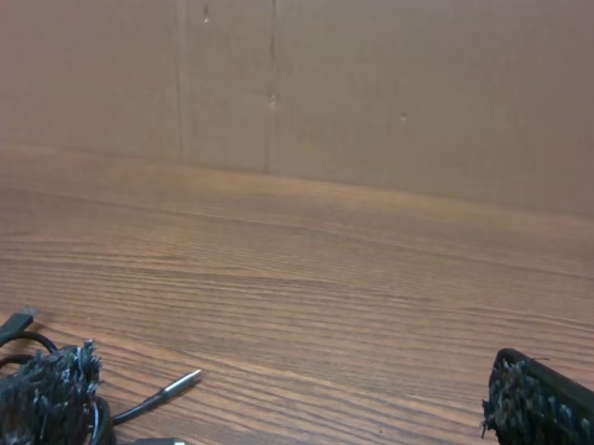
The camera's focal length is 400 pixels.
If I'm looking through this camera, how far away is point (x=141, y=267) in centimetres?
About 41.5 cm from the camera.

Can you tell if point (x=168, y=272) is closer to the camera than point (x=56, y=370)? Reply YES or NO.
NO.

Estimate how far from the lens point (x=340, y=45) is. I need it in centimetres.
Looks like 54.2 cm.

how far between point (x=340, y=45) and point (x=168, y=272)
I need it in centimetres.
Looks like 37.3 cm.

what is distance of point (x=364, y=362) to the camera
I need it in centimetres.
32.0 cm.

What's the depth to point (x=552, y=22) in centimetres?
Looks like 48.1 cm.

